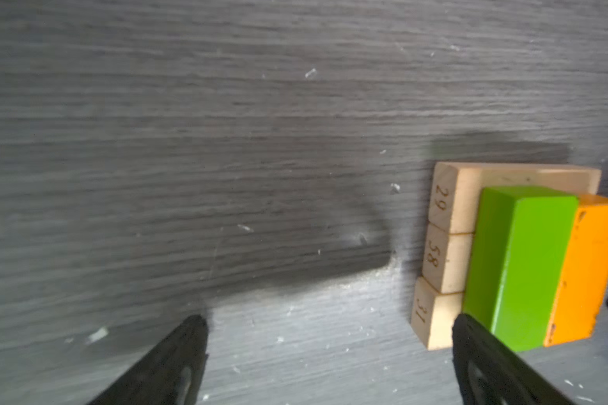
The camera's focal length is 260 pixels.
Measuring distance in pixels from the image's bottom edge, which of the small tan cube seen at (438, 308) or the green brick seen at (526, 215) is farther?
The green brick
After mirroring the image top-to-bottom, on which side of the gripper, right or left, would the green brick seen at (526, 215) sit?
Right
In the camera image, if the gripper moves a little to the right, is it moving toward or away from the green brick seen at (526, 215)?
Toward
